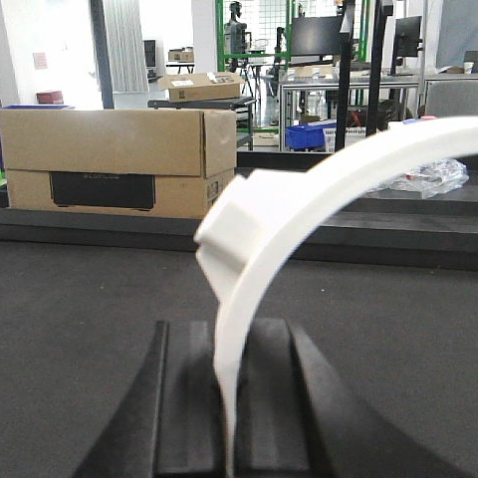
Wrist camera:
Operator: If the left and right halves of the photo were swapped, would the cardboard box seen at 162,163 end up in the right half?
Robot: yes
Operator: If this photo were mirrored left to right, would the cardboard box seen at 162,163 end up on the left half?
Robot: no
